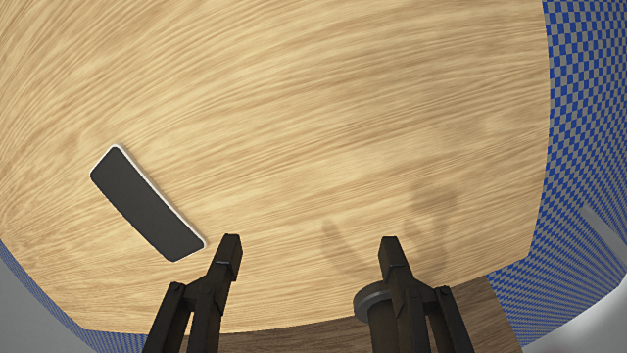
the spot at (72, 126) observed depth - 9.0 in
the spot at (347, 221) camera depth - 11.4 in
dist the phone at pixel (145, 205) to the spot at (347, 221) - 8.8 in
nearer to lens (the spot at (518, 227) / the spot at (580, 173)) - The spot at (518, 227)
